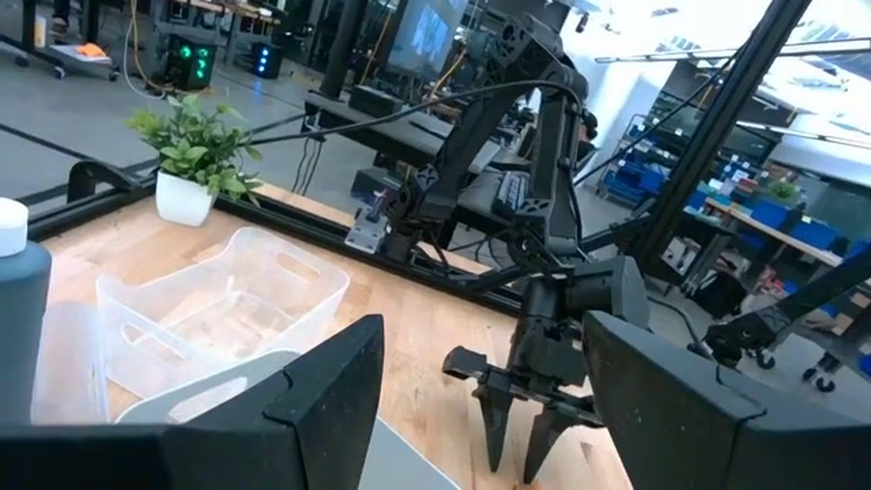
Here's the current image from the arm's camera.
How far is the bottle @ (25,257) beyond where the jaws currently end, along the gripper axis? -> 4.8 inches.
Exercise: find the lateral displacement from the fingertips to the bottle @ (25,257). -> Left by 9.2 inches.
